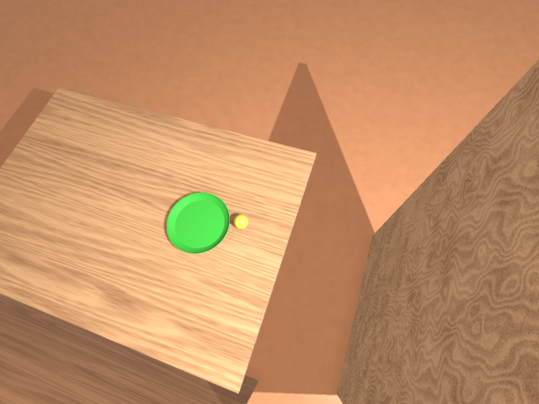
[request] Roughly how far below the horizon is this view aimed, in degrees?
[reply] 68
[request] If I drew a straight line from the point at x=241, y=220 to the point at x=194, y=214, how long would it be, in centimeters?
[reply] 16.5
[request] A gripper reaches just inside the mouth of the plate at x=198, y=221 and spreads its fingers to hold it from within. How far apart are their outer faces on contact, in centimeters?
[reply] 19.6
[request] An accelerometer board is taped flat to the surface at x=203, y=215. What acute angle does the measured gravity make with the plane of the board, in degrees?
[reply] 90
